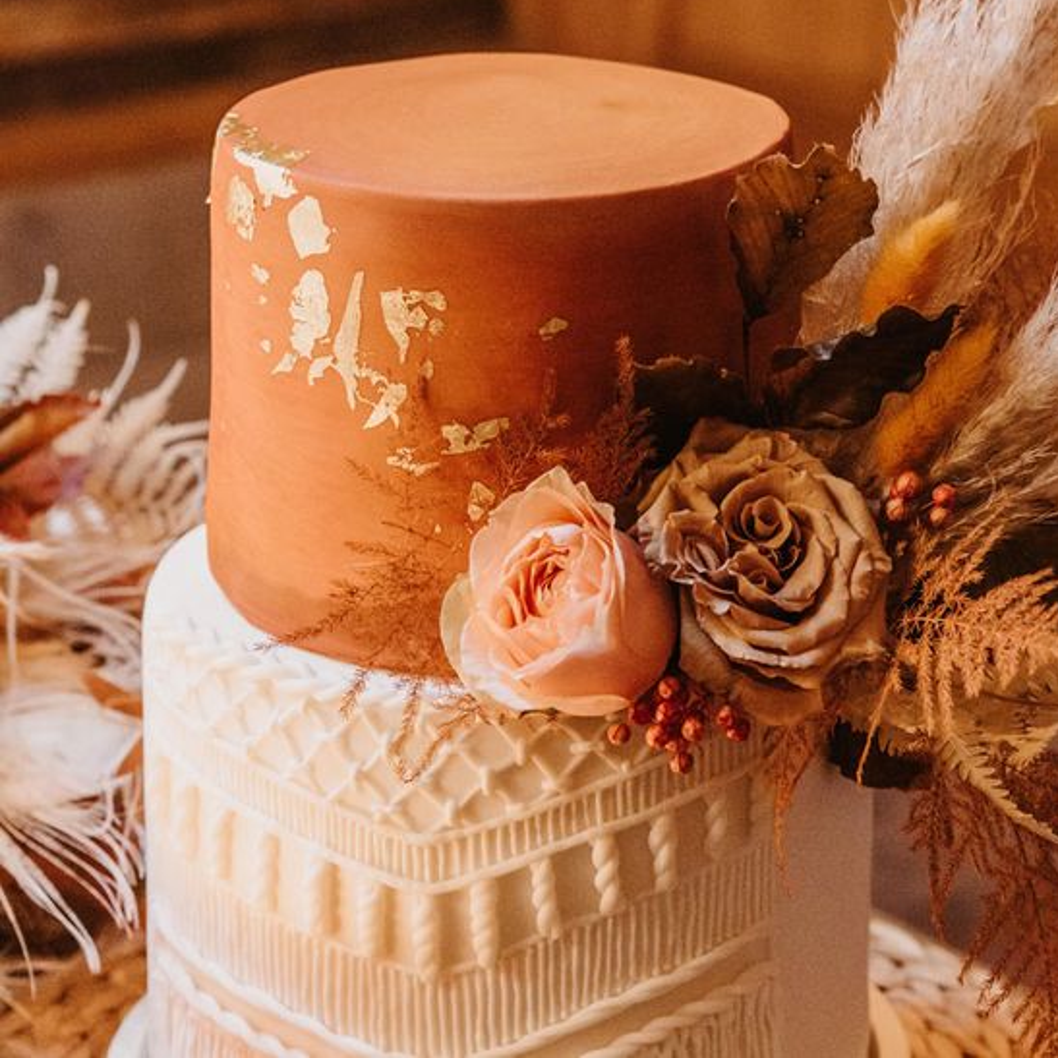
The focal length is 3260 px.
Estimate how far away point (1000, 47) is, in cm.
86.8
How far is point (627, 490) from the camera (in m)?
0.872
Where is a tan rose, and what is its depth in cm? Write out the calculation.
Position in the image: (766, 563)
Endpoints: (701, 424), (817, 706)
Size in the image = √((817 − 701)² + (706 − 424)²) = 305 px
True size ≈ 7.9 cm
Distance from the camera = focal length × true size ÷ size in the image = 3260 × 7.9 ÷ 305 = 84.4 cm
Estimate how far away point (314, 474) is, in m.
0.881
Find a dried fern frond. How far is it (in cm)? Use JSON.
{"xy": [999, 664], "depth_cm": 82.4}
